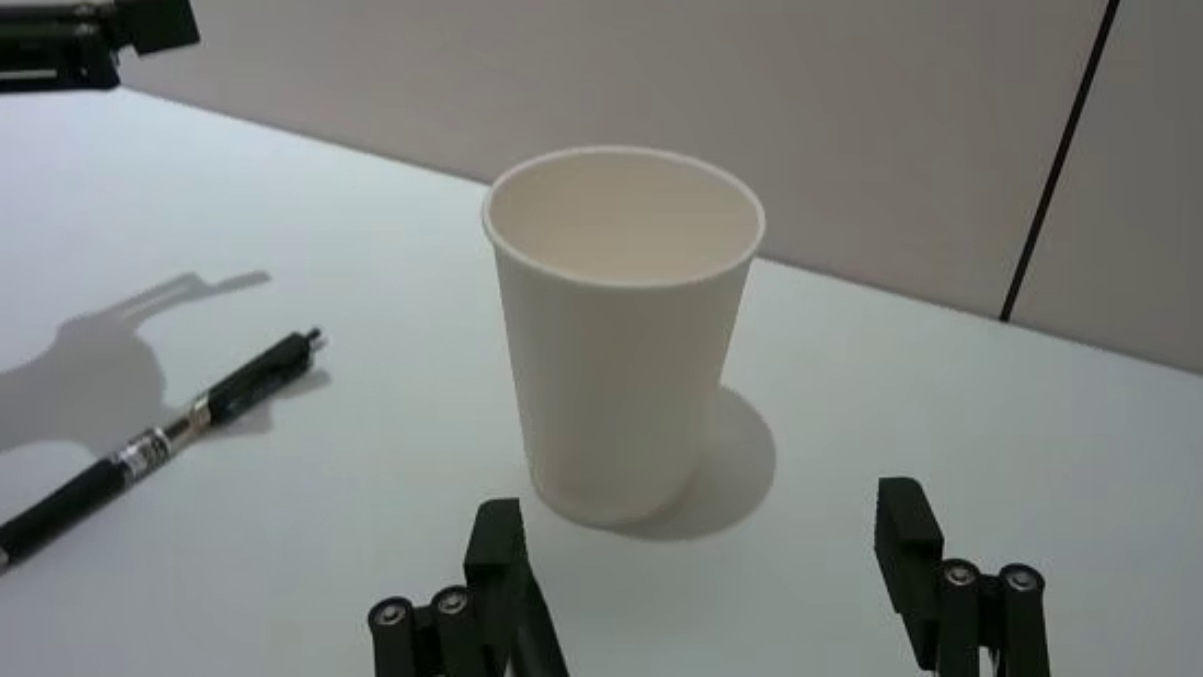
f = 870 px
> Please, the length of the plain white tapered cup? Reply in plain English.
That's around 0.130 meters.
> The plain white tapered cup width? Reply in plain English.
Best guess: 0.074 meters.
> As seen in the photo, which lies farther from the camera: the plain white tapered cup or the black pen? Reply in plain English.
I think the black pen.
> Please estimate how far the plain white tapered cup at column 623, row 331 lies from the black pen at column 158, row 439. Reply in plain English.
roughly 0.192 meters
